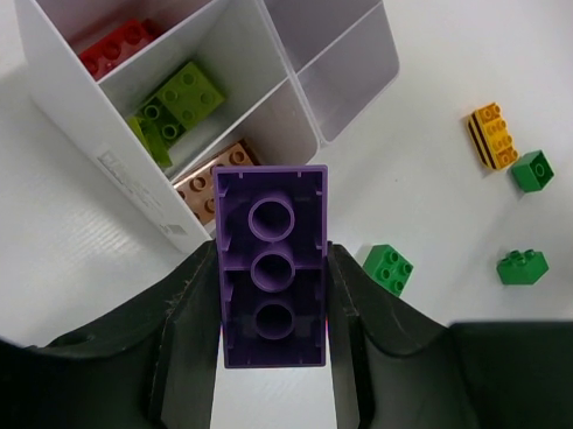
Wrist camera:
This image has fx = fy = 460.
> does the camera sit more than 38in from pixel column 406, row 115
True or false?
False.
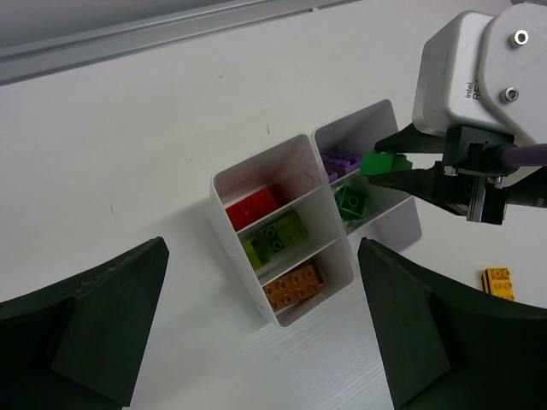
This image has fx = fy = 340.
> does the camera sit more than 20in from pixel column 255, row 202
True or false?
False.
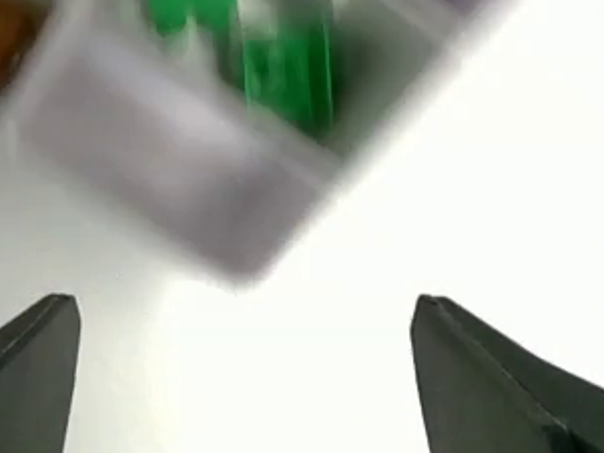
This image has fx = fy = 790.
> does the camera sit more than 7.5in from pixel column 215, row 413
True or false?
True.
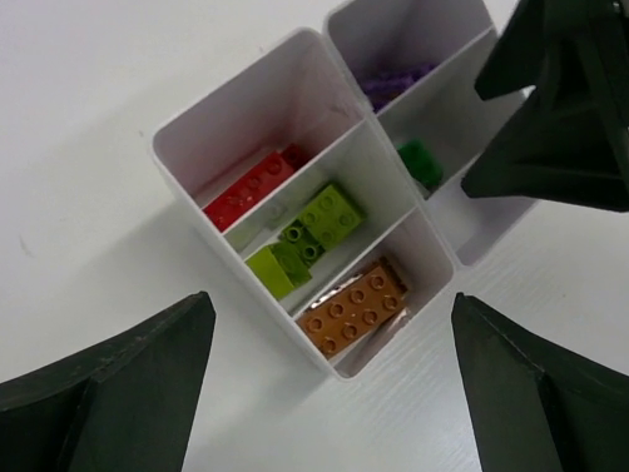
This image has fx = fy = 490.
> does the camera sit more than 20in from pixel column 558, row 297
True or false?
False.
